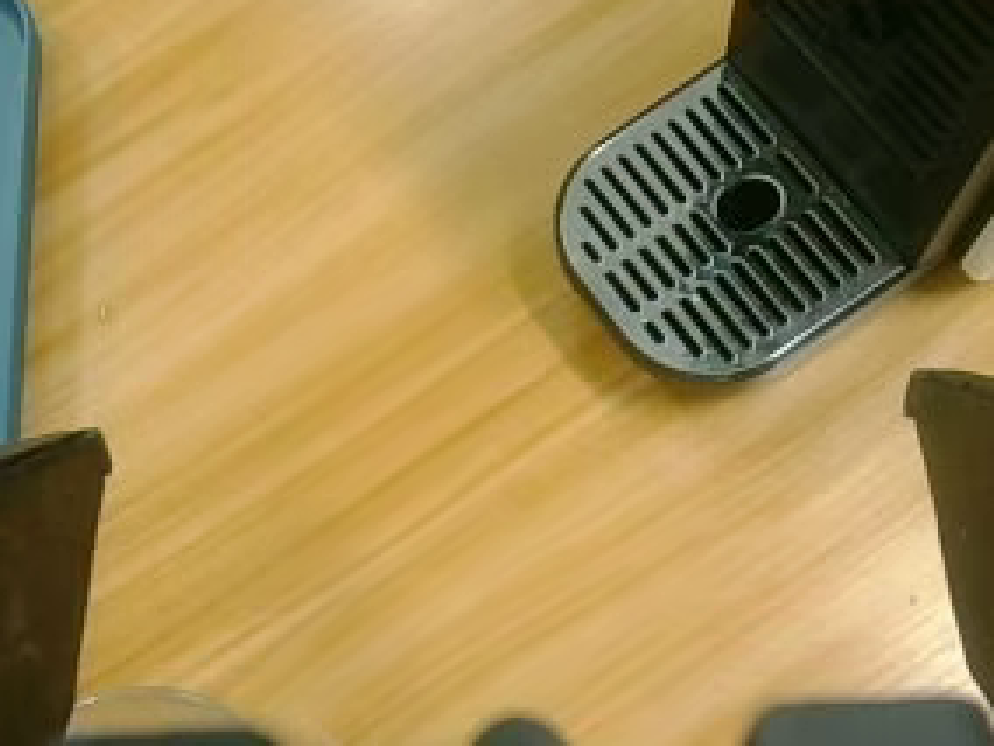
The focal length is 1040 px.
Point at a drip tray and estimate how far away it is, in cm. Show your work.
Pixel: (712, 243)
Edges: (623, 129), (801, 346)
Apparent span = sqrt((801 - 623)^2 + (346 - 129)^2) = 281 px
Physical span: about 8.3 cm
Distance = focal length * physical span / apparent span = 1040 * 8.3 / 281 = 30.7 cm
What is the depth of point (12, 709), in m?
0.096
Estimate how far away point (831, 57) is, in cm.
26.1
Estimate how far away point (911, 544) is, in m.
0.292
